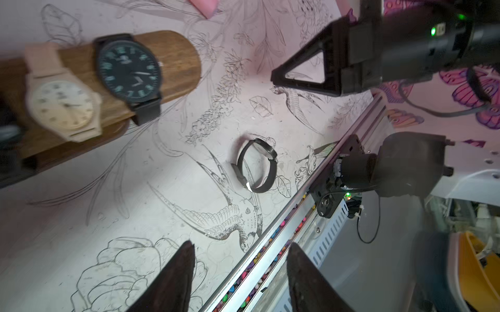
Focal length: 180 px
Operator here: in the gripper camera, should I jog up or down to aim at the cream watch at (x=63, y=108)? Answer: Head up to aim at the cream watch at (x=63, y=108).
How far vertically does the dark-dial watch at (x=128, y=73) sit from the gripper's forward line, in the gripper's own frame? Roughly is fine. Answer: 8 centimetres up relative to the gripper axis.
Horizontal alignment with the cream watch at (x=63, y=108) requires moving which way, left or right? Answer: Left, I think.
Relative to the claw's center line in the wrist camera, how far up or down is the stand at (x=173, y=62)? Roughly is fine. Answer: Offset is 9 centimetres up.
